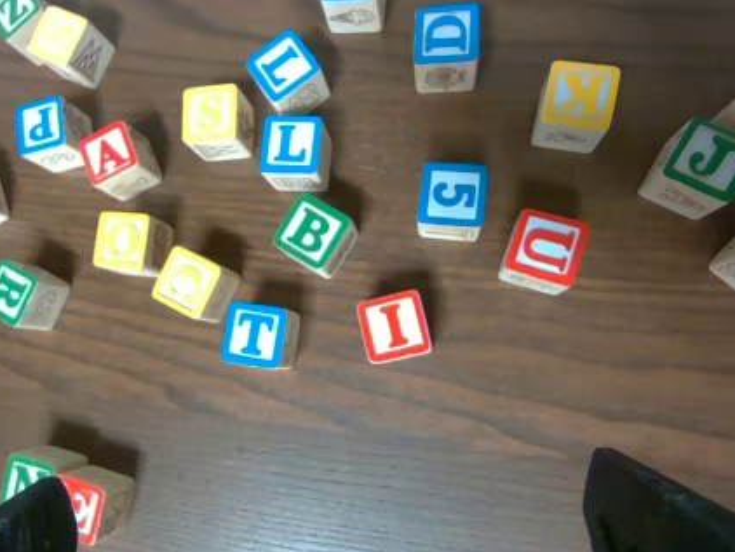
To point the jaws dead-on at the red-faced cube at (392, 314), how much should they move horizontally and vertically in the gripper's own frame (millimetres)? 37 mm right and 41 mm down
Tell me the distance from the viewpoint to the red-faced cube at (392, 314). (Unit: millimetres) 264 mm
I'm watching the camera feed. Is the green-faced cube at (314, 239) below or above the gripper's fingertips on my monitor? above
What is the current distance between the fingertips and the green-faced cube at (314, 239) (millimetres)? 193 mm
